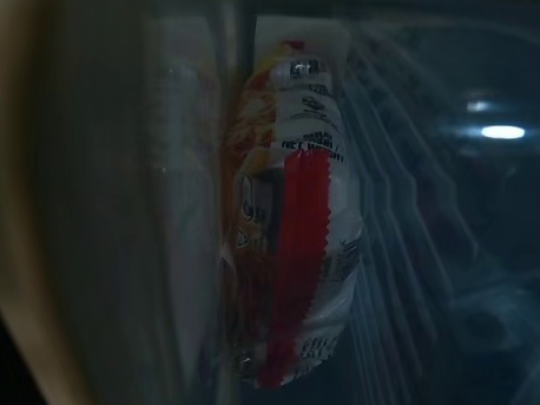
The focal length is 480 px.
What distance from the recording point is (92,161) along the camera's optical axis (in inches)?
5.29

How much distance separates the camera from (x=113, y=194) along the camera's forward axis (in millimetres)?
136

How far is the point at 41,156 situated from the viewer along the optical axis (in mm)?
124

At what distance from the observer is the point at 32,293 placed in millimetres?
117

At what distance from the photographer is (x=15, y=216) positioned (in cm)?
12.0

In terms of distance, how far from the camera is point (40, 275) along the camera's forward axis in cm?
11.8

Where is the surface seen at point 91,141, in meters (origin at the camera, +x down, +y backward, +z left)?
(-0.017, -0.135, 0.051)

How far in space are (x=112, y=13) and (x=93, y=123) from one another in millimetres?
34

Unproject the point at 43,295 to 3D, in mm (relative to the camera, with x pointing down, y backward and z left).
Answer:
(23, -117, 56)

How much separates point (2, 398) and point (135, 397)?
0.119ft

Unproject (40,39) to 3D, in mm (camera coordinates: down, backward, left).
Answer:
(-43, -126, 60)

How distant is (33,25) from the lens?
0.408 feet

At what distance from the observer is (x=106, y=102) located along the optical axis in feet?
0.463

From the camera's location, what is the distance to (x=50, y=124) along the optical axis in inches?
4.99

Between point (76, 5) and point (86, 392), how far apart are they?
104mm
